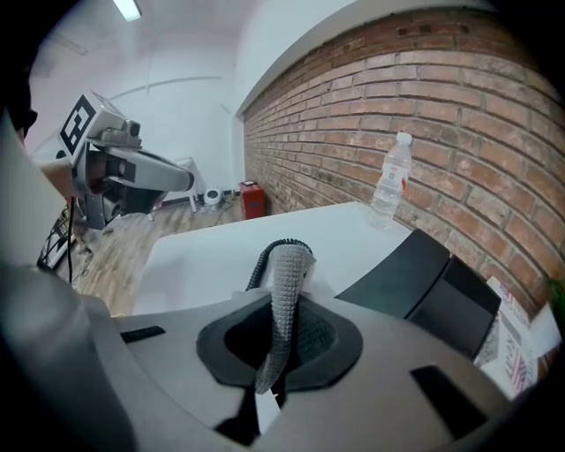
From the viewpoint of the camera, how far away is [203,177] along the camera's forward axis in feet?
7.061

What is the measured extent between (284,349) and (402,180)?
33.6cm

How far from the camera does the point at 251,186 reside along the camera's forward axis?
126.2 cm

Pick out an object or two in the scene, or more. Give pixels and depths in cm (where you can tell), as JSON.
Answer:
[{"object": "cord", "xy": [262, 257]}, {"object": "telephone", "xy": [288, 296], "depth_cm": 8.2}]

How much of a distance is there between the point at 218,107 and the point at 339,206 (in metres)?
2.598

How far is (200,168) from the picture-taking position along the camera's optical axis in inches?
81.06

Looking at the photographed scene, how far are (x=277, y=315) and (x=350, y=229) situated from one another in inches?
10.74

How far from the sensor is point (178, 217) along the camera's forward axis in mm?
1787

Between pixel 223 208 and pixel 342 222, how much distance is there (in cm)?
207.1

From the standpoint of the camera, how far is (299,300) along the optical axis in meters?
0.083

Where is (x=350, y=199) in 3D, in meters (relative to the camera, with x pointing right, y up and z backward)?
(0.263, 0.102, -0.486)

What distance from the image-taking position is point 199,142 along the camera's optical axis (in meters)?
1.844

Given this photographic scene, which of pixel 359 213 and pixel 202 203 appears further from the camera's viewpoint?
pixel 202 203

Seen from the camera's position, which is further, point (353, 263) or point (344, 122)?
point (344, 122)

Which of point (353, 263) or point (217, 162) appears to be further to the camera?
point (217, 162)

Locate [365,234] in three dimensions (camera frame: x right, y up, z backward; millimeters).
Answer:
(188, -21, -277)

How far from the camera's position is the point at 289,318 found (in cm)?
7.8

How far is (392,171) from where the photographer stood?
8.73 inches
